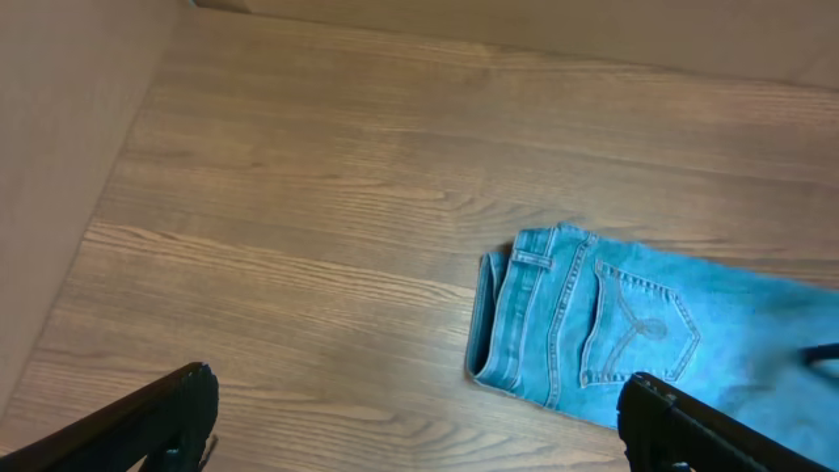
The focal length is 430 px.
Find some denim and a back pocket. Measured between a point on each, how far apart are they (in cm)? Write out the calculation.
Denim: at (601, 308), depth ≈ 50.8 cm
Back pocket: at (643, 340), depth ≈ 50.2 cm
Gap across the image ≈ 6.0 cm
Depth gap = 50.8 − 50.2 = 0.6 cm
Straight-line distance = √(gap across the image² + depth gap²) = √(6.0² + 0.6²) = 6.0 cm
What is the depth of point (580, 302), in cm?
51.2
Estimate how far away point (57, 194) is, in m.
0.518
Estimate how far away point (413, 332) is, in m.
0.521
